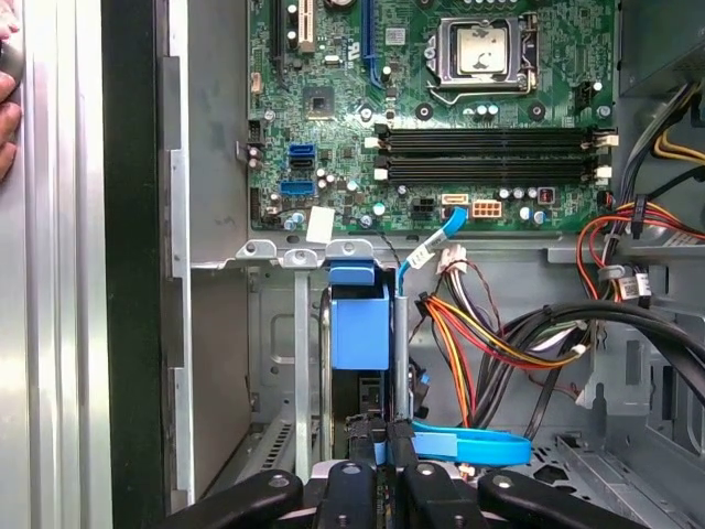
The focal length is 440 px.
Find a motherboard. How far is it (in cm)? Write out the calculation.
Position in the image: (400, 112)
Edge pixels: (249, 116), (611, 116)
Span in pixels = 611 - 249 = 362 px
True span ~ 24.4 cm
Depth = focal length * true span / span in pixels = 440 * 24.4 / 362 = 29.7 cm
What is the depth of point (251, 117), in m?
0.300
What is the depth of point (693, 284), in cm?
21.8
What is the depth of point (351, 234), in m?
0.302
